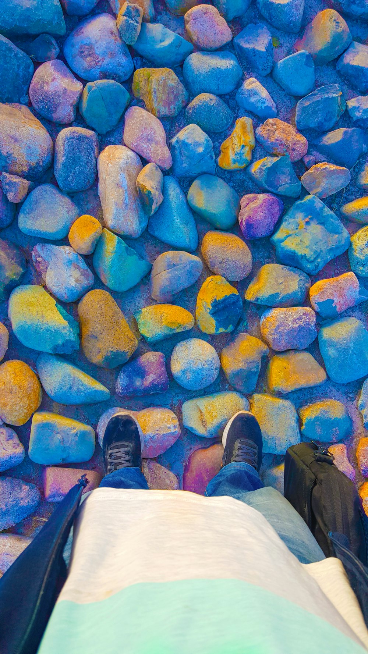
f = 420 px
Which is more close to camera, the blue jeans at x=247, y=494 or the teal painted rock at x=310, y=236?
The blue jeans

Give me a length estimate for the pink painted rock at x=147, y=137. (in metres)
0.204 m

Before I pick it up, is the pink painted rock at x=147, y=137 wider than 0.07 m? True or false?
True

Tell me if the teal painted rock at x=310, y=236 would slide into a 0.33 m opening without touching the sides. True or false?
True

How wide is the black sneaker at x=243, y=440, for grasping purposes? (in metres)
0.110 m

How wide does the purple painted rock at x=55, y=92 measure? (in metres)
0.150 m

The paint-splattered stone at x=120, y=191 — real length? (in metres)
0.253 m

